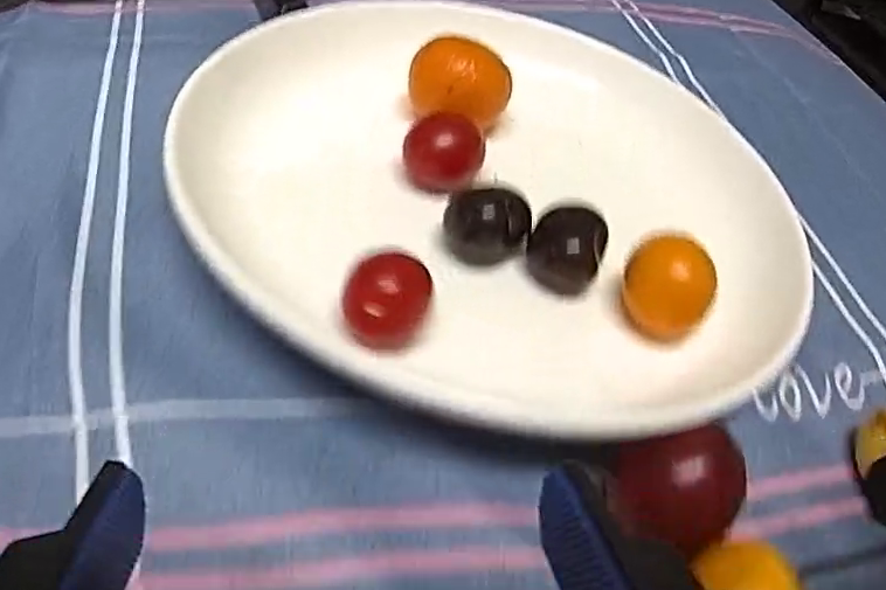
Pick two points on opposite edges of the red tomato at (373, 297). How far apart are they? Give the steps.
Actual size ≈ 2.6 cm
Endpoints: (343, 287), (427, 315)
Apparent size = sqrt((427 - 343)^2 + (315 - 287)^2) = 89 px
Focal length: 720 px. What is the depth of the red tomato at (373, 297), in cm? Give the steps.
Depth = focal length * actual size / apparent size = 720 * 2.6 / 89 = 21.0 cm
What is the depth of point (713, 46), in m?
0.398
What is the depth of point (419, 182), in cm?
27.6
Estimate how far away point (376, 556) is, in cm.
18.1
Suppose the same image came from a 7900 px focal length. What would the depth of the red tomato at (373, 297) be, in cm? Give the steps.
Depth = focal length * actual size / apparent size = 7900 * 2.6 / 89 = 230.8 cm
